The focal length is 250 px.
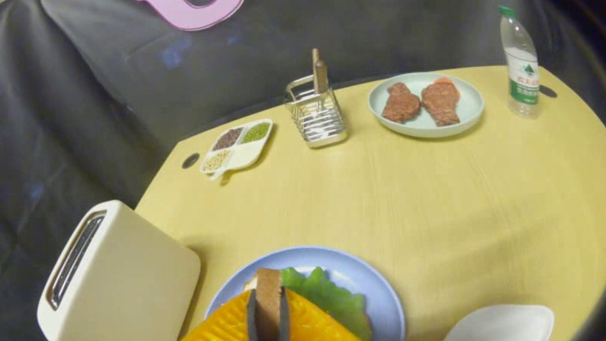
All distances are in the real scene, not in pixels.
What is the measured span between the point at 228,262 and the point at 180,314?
0.347 feet

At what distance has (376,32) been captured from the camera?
50.2 centimetres

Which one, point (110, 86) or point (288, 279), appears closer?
point (288, 279)

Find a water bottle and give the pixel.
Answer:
(520, 60)

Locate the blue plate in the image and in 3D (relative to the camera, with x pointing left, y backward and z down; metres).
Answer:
(384, 301), at (-0.076, -0.183, 0.128)

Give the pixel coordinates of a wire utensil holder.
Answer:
(317, 112)

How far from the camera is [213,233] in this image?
0.351 metres

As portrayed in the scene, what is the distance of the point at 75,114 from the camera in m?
0.538

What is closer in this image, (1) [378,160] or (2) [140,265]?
(2) [140,265]

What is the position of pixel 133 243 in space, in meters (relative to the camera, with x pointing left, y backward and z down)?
(0.180, -0.212, 0.087)

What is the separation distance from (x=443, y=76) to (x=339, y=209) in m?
0.372

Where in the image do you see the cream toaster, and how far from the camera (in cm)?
[116, 287], 17.1 cm

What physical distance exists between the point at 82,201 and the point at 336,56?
85.7cm

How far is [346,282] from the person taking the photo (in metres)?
0.212

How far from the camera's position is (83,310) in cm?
12.5

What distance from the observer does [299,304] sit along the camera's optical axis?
0.377ft

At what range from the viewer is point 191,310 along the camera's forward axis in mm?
253

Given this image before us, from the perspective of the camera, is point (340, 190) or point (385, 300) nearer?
point (385, 300)

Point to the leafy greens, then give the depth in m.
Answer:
[337, 300], 0.190 m

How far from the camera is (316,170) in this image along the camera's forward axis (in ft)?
1.234

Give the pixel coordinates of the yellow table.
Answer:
[462, 202]

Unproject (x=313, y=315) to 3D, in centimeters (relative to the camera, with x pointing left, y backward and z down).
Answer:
(-0.7, -10.3, 8.0)
